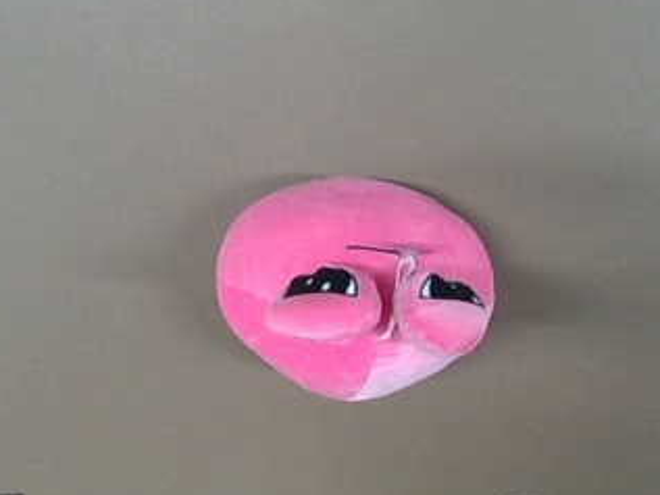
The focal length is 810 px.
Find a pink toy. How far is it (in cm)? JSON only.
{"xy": [354, 281], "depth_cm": 44.8}
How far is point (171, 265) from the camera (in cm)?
62.1
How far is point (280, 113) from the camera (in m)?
0.58
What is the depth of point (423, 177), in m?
0.59
